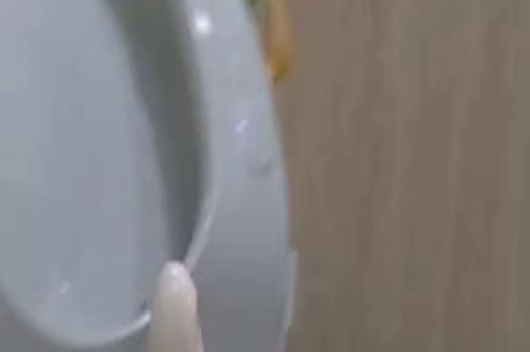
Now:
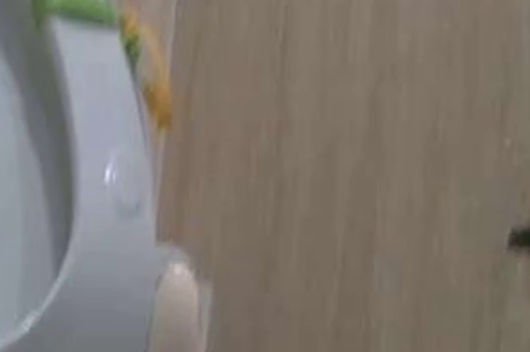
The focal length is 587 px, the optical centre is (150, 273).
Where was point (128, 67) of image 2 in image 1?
[247, 11]
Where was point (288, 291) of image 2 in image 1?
[391, 255]
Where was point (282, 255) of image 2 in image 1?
[383, 217]
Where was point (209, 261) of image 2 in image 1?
[294, 227]
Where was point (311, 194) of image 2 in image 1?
[417, 149]
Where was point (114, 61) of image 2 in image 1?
[233, 6]
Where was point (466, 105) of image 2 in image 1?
out of view
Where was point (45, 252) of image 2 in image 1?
[169, 220]
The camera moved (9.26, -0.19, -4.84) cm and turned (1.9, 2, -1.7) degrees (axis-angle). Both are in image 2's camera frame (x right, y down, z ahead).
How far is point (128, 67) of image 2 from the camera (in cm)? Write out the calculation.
Same point in image 1: (247, 11)
Lens distortion: small, but non-square pixels can throw off triangulation
Estimated depth ≈ 57.0 cm
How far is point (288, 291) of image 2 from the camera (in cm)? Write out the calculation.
Same point in image 1: (391, 255)
Lens distortion: small
Without the rotation = (391, 255) rotated by (-1.9, -2, 1.7) degrees = (367, 281)
Shift in x = 367 − 288 = 79 px
Pixels from centre = 367 − 150 = 217 px
Depth = (focal length × move right − pixels from centre × move ahead) / shift = (587 × 9.26 − 217 × (-4.84)) / 79 = (5435.62 − (-1050.28)) / 79 = 6485.9 / 79 = 82.1 cm
